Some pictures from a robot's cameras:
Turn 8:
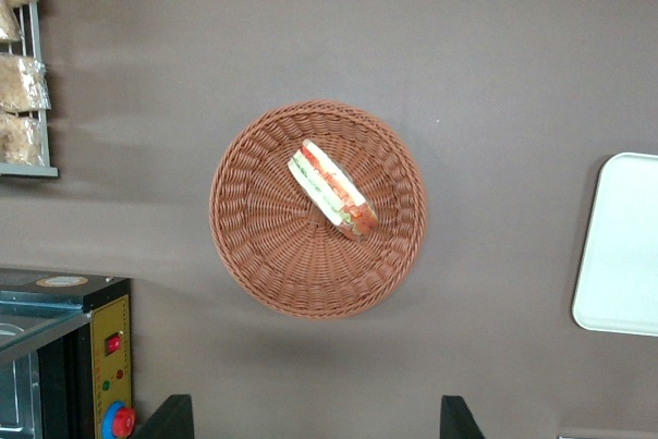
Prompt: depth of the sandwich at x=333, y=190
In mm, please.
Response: Depth: 514 mm.

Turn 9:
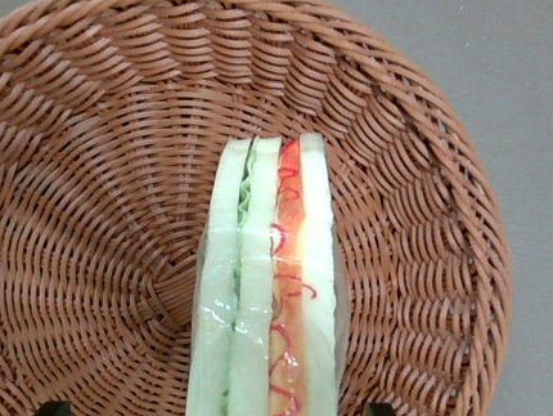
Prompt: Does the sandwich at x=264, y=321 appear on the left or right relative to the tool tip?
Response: It's right for the sandwich at x=264, y=321.

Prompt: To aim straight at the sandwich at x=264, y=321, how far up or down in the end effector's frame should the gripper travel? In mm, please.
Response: Around 28 mm up, I think.

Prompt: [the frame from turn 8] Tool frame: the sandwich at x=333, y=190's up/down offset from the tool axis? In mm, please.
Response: It's 86 mm up.

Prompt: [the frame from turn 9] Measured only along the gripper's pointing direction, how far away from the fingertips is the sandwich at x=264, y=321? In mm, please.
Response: Roughly 7 mm.

